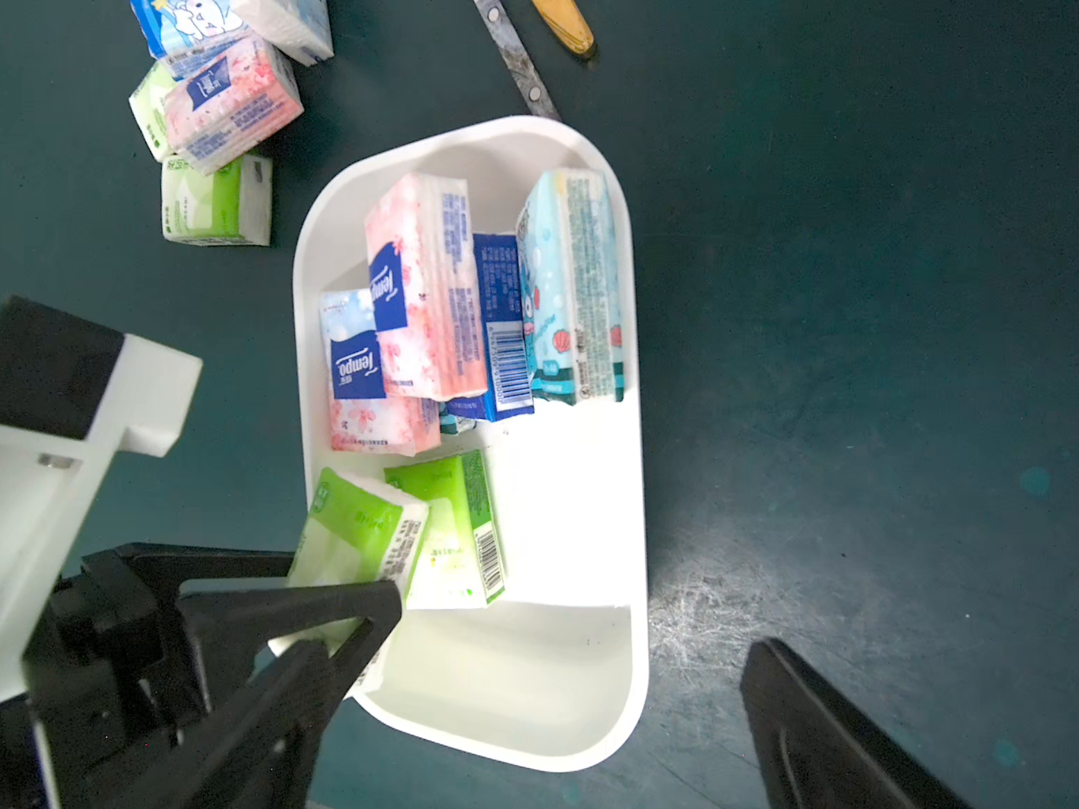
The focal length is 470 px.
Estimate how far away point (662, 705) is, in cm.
24.0
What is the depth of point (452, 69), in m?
0.27
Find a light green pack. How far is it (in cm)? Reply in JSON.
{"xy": [214, 210], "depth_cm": 30.1}
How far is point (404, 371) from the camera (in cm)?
18.1
